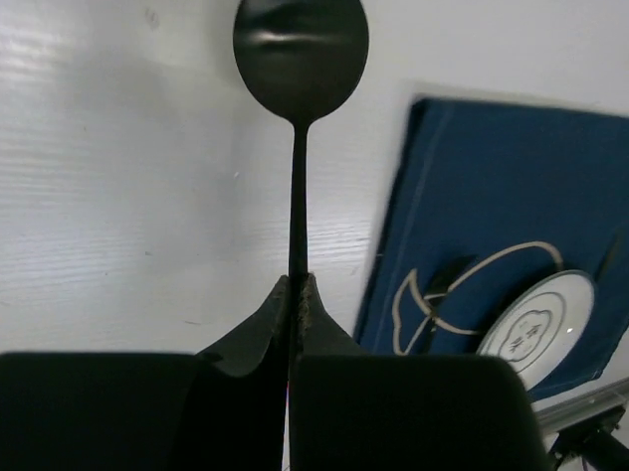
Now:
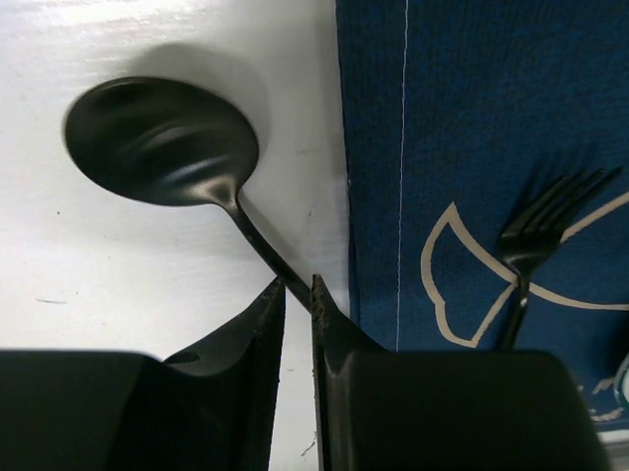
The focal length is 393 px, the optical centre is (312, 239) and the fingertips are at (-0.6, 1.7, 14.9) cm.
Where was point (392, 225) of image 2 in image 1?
[390, 278]
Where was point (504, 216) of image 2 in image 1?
[429, 277]
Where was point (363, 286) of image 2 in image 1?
[369, 315]
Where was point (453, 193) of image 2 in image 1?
[416, 263]
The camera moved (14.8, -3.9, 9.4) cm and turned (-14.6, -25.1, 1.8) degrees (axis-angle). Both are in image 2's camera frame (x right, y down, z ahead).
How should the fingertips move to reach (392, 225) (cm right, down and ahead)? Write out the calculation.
In image 1: (390, 278)
Lens distortion: small
Without the rotation = (390, 278) rotated by (14.6, 25.1, -1.8) degrees = (604, 167)
Disparity in x = 604 - 392 = 212 px
Pixels from centre = 604 - 312 = 292 px
Depth = (focal length * move right - pixels from centre * move ahead) / disparity = (393 * 14.8 - 292 * 9.4) / 212 = (5816.4 - 2744.8) / 212 = 3071.6 / 212 = 14.5 cm
Right of the camera = (x - centre x) * depth / focal length = (392 - 312) * 14.5 / 393 = 3.0 cm
Down from the camera = (y - centre y) * depth / focal length = (225 - 239) * 14.5 / 393 = -0.5 cm
From the fingertips = (right, down, depth) - fingertips = (3.0, -0.5, 14.5) - (-0.6, 1.7, 14.9) = (3.6, -2.2, -0.4) cm
Between the fingers? maybe
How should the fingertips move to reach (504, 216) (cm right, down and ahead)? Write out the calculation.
In image 1: (429, 277)
Lens distortion: small
Without the rotation = (429, 277) rotated by (14.6, 25.1, -1.8) degrees = (665, 163)
Disparity in x = 665 - 504 = 161 px
Pixels from centre = 665 - 312 = 353 px
Depth = (focal length * move right - pixels from centre * move ahead) / disparity = (393 * 14.8 - 353 * 9.4) / 161 = (5816.4 - 3318.2) / 161 = 2498.2 / 161 = 15.5 cm
Right of the camera = (x - centre x) * depth / focal length = (504 - 312) * 15.5 / 393 = 7.6 cm
Down from the camera = (y - centre y) * depth / focal length = (216 - 239) * 15.5 / 393 = -0.9 cm
From the fingertips = (right, down, depth) - fingertips = (7.6, -0.9, 15.5) - (-0.6, 1.7, 14.9) = (8.2, -2.6, 0.6) cm
Between the fingers? no
